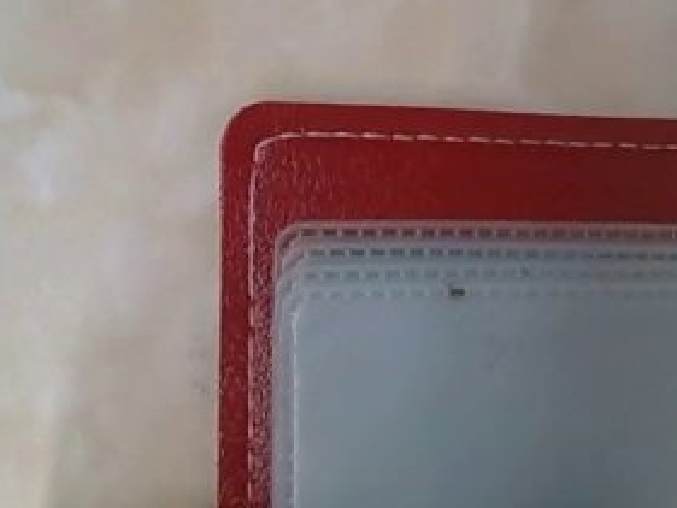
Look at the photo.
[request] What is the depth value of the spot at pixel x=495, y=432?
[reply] 10.0 cm
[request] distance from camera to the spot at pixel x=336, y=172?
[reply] 10.1 cm
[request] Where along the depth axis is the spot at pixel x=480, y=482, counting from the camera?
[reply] 9.9 cm
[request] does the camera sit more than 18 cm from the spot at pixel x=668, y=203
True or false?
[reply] false
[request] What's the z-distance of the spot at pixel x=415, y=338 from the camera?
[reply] 10.0 cm
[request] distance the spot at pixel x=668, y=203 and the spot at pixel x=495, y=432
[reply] 3.3 cm
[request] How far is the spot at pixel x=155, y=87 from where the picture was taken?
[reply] 10.6 cm
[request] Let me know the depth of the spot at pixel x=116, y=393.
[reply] 10.4 cm
